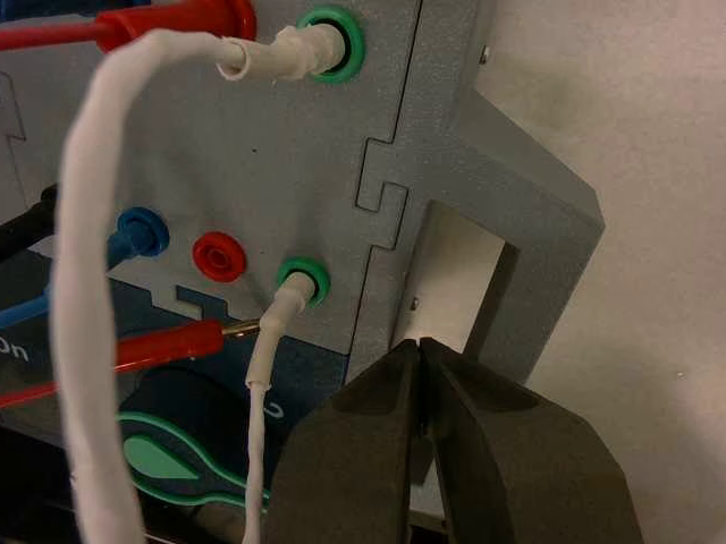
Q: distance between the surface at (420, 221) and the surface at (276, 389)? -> 77 mm
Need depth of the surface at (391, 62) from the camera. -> 93 mm
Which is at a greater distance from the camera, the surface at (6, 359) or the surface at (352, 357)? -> the surface at (6, 359)
